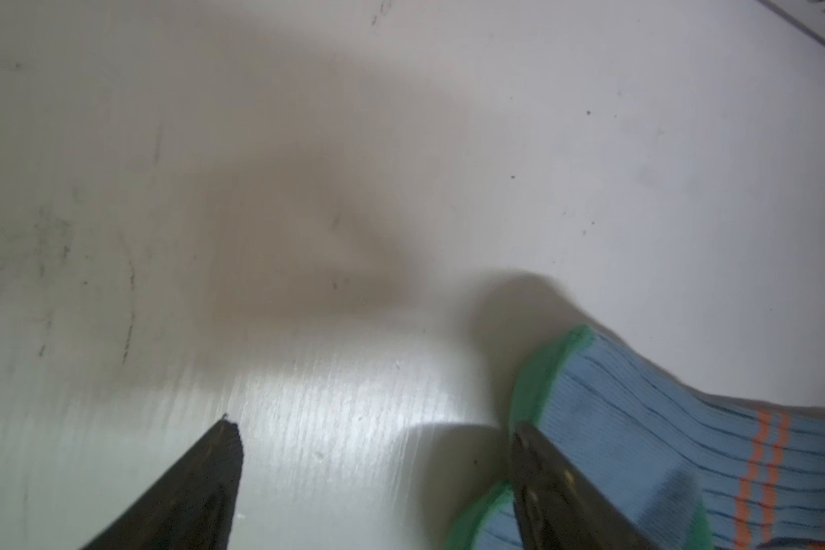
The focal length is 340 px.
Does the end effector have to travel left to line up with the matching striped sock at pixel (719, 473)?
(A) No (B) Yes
A
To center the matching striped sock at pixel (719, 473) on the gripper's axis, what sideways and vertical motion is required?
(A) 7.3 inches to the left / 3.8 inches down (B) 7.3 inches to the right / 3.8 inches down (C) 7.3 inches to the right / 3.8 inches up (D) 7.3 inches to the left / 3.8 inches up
B
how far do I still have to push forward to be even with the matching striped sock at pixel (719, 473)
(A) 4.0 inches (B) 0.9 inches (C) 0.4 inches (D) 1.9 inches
D
